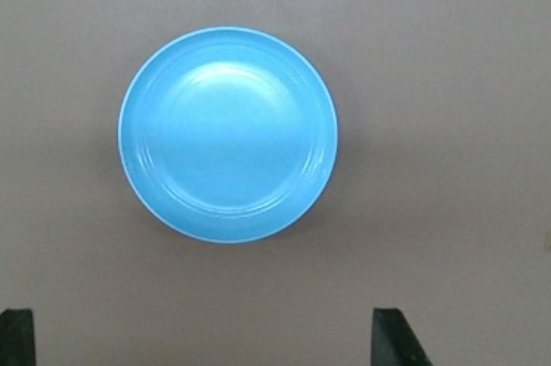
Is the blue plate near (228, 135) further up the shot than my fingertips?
Yes.
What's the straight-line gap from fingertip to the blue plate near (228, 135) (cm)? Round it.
37 centimeters.
